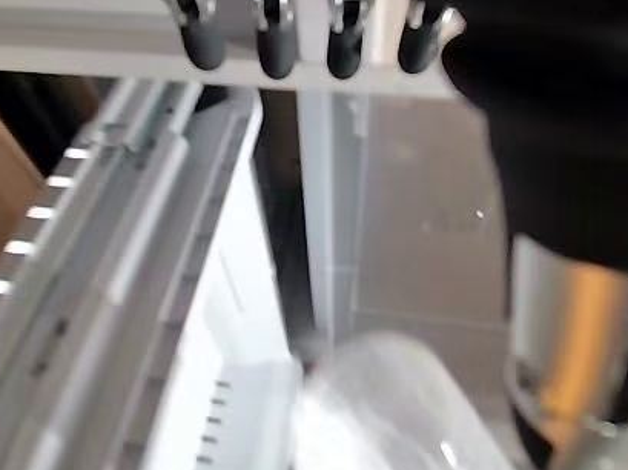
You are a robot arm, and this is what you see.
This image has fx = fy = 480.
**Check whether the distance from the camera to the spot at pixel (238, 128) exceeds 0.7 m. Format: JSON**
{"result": false}

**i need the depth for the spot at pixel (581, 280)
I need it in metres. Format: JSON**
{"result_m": 0.066}

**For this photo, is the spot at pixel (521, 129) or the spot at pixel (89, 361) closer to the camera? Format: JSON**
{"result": "spot at pixel (521, 129)"}

